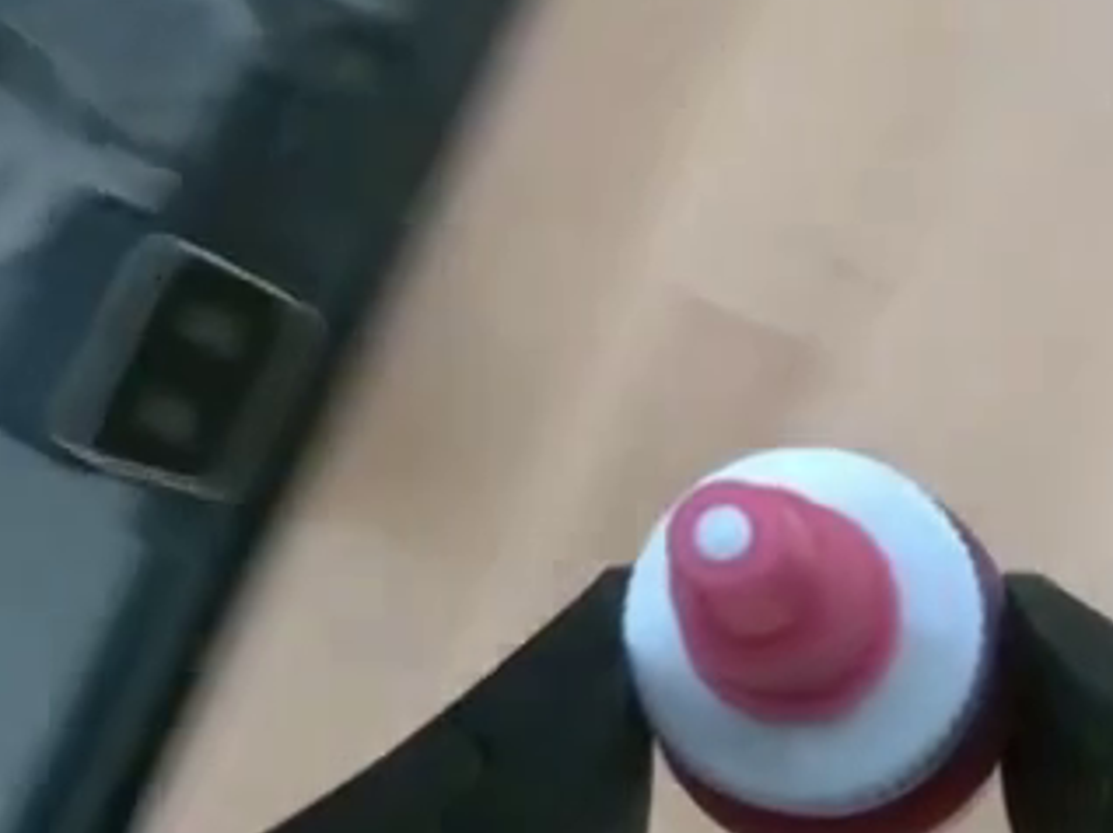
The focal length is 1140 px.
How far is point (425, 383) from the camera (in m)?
0.240
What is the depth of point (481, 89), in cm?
25.0
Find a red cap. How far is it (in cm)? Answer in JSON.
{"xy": [778, 572], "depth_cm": 7.3}
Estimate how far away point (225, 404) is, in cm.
22.0
